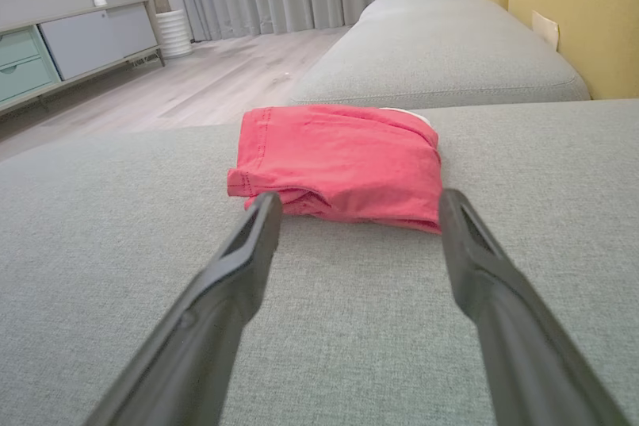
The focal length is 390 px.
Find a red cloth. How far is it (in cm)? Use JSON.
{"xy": [348, 161], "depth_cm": 26.7}
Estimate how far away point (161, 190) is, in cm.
36.2
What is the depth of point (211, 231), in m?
0.296
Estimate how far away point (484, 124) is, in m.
0.407
